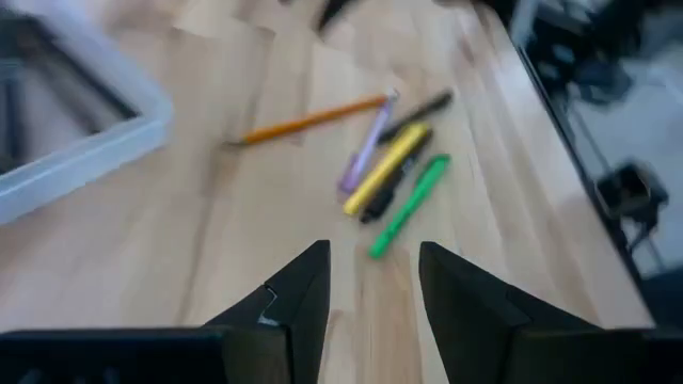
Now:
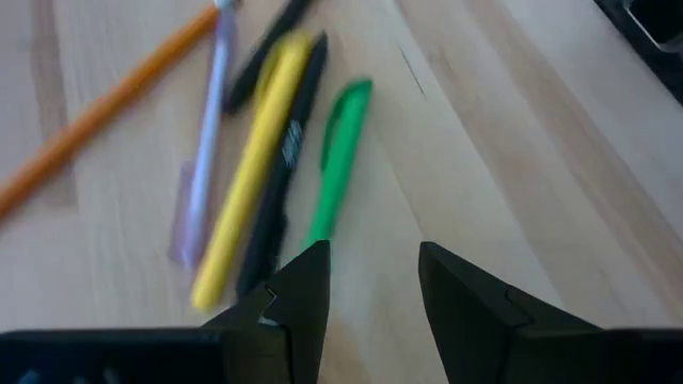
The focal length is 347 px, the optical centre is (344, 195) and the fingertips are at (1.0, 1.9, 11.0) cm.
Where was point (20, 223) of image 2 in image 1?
[277, 145]
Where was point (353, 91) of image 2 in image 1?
[442, 157]
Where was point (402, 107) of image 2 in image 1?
[461, 176]
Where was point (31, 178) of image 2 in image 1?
[284, 129]
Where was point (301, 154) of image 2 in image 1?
[408, 174]
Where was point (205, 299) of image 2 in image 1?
[351, 209]
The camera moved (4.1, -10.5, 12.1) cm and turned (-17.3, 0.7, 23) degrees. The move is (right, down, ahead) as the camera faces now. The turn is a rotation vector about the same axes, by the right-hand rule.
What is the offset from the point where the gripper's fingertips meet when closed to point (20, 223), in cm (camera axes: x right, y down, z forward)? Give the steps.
Match in image 1: (277, 145)
Lens distortion: small
Without the rotation = (277, 145) rotated by (17.3, -0.7, -23) degrees = (230, 68)
Parallax in x = 230 − 20 = 210 px
Pixels from centre = 230 − 344 = -114 px
Depth = (focal length × move right − pixels from centre × move ahead) ÷ parallax = (347 × 4.1 − (-114) × 12.1) ÷ 210 = (1422.7 − (-1379.4)) ÷ 210 = 2802.1 ÷ 210 = 13.3 cm
Right of the camera ≈ -12.6 cm
Down from the camera ≈ 1.1 cm
Offset = (right, down, depth) − fingertips = (-12.6, 1.1, 13.3) − (1.0, 1.9, 11.0) = (-13.6, -0.8, 2.3) cm
Would closing now pinch that exact spot? no
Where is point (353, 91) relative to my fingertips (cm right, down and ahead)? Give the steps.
Match in image 1: (442, 157)
Lens distortion: small
Without the rotation = (442, 157) rotated by (17.3, -0.7, -23) degrees = (400, 7)
Parallax in y = 7 − 91 = -84 px
Pixels from centre = 7 − 195 = -188 px
Depth = (focal length × move down − pixels from centre × move ahead) ÷ parallax = (347 × (-10.5) − (-188) × 12.1) ÷ (-84) = (-3643.5 − (-2274.8)) ÷ (-84) = -1368.7 ÷ (-84) = 16.3 cm
Right of the camera = (x − centre x) × depth ÷ focal length = (353 − 344) × 16.3 ÷ 347 = 0.4 cm
Down from the camera = (y − centre y) × depth ÷ focal length = (91 − 195) × 16.3 ÷ 347 = -4.9 cm
Offset = (right, down, depth) − fingertips = (0.4, -4.9, 16.3) − (1.0, 1.9, 11.0) = (-0.6, -6.8, 5.3) cm
Would closing now pinch that exact spot? no
